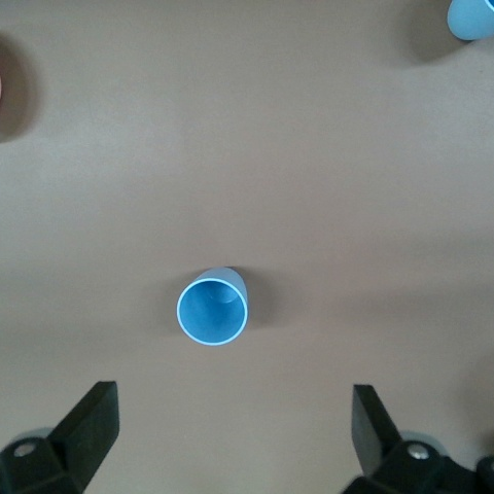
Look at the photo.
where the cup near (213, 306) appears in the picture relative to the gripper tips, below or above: above
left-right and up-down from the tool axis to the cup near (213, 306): 5.3 centimeters to the left and 5.7 centimeters down
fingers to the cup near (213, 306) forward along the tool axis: 35.4 centimeters
